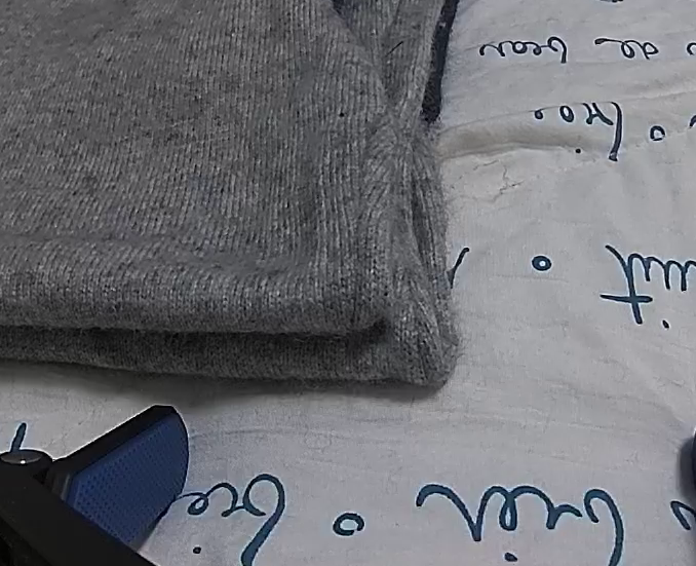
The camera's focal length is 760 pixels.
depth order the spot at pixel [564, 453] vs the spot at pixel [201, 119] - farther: The spot at pixel [201, 119]
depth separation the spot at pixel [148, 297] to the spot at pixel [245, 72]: 48 mm
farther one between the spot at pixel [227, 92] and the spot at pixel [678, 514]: The spot at pixel [227, 92]
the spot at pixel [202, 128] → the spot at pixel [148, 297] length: 58 mm
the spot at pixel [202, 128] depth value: 179 mm
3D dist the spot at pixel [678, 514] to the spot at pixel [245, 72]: 139 mm
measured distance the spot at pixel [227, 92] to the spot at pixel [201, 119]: 9 mm
